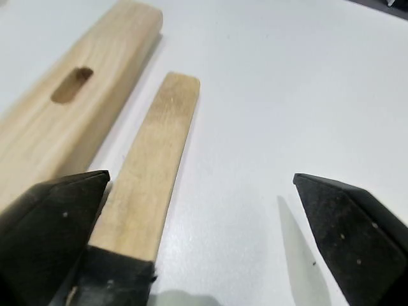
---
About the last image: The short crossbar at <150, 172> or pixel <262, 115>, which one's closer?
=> Going with the short crossbar at <150, 172>.
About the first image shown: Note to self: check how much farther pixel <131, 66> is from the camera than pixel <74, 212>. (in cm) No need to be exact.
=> I'd say 6 centimeters.
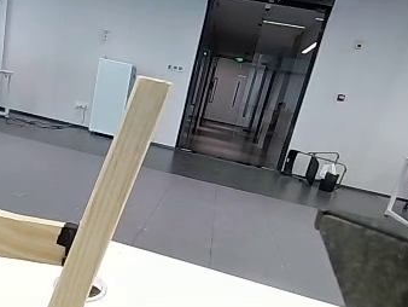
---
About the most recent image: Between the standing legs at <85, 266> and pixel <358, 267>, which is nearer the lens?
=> Pixel <358, 267> is in front.
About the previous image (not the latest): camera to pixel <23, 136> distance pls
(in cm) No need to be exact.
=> Close to 9 centimeters.
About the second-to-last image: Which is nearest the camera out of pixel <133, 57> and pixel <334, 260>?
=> The nearer one is pixel <334, 260>.
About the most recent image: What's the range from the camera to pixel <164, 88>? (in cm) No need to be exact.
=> Approximately 19 centimeters.
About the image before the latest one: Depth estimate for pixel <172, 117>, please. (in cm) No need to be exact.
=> The depth is 12 centimeters.
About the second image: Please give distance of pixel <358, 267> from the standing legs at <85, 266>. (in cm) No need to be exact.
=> approx 15 centimeters
